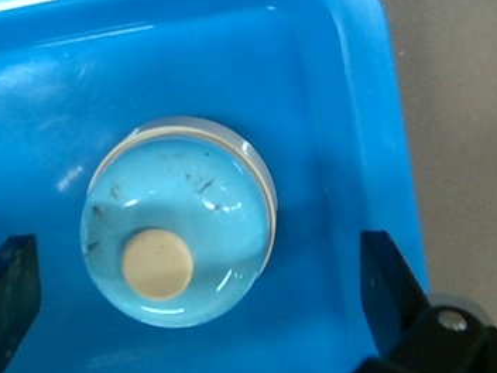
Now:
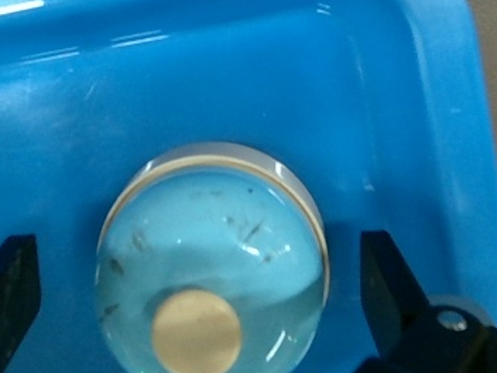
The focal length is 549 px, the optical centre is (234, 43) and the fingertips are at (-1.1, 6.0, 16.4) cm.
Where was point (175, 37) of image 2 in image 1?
[156, 28]
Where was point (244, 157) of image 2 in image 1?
[207, 129]
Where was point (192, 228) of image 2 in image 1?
[158, 182]
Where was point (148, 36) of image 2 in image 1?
[134, 26]
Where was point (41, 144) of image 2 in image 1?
[42, 116]
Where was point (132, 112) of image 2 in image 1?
[117, 90]
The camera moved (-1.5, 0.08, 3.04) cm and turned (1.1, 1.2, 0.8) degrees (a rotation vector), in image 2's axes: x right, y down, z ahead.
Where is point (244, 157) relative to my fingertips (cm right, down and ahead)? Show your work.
Same point in image 1: (207, 129)
Lens distortion: small
With the camera's turn undone = (207, 129) rotated by (-1.1, -1.2, -0.8) degrees = (197, 140)
Parallax in x = 197 - 244 = -47 px
Pixels from centre = 197 - 234 = -37 px
Depth = (focal length * move right - pixels from centre * move ahead) / parallax = (549 * (-1.5) - (-37) * 3.04) / (-47) = (-823.5 - (-112.48)) / (-47) = -711.02 / (-47) = 15.1 cm
Right of the camera = (x - centre x) * depth / focal length = (244 - 234) * 15.1 / 549 = 0.3 cm
Down from the camera = (y - centre y) * depth / focal length = (157 - 43) * 15.1 / 549 = 3.1 cm
Offset = (right, down, depth) - fingertips = (0.3, 3.1, 15.1) - (-1.1, 6.0, 16.4) = (1.4, -2.9, -1.3) cm
Would the fingertips close on that exact spot? no
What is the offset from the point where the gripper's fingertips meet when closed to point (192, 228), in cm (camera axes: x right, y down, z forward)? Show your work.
Same point in image 1: (158, 182)
Lens distortion: small
With the camera's turn undone = (158, 182) rotated by (-1.1, -1.2, -0.8) degrees = (148, 195)
Parallax in x = 148 - 192 = -44 px
Pixels from centre = 148 - 234 = -86 px
Depth = (focal length * move right - pixels from centre * move ahead) / parallax = (549 * (-1.5) - (-86) * 3.04) / (-44) = (-823.5 - (-261.44)) / (-44) = -562.06 / (-44) = 12.8 cm
Right of the camera = (x - centre x) * depth / focal length = (192 - 234) * 12.8 / 549 = -1.0 cm
Down from the camera = (y - centre y) * depth / focal length = (228 - 43) * 12.8 / 549 = 4.3 cm
Offset = (right, down, depth) - fingertips = (-1.0, 4.3, 12.8) - (-1.1, 6.0, 16.4) = (0.1, -1.7, -3.6) cm
Would the fingertips close on that exact spot? no
